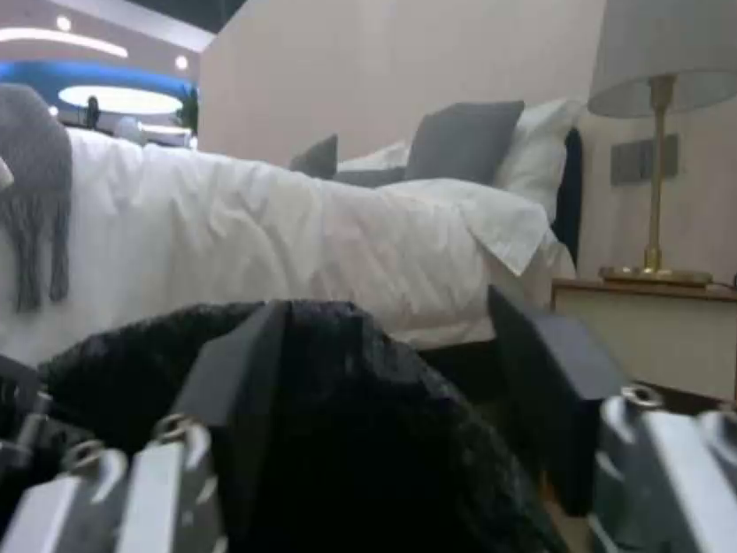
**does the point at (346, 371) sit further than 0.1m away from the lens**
Yes

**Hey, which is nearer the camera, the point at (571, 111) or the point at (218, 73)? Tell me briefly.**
The point at (571, 111), it seems.

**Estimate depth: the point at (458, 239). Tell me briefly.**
It's 0.97m away.

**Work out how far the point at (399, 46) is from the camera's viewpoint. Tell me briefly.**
About 2.09m.

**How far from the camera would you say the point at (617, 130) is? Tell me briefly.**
I'd estimate 1.35m.

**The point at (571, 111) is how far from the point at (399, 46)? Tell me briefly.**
Somewhere around 0.96m.

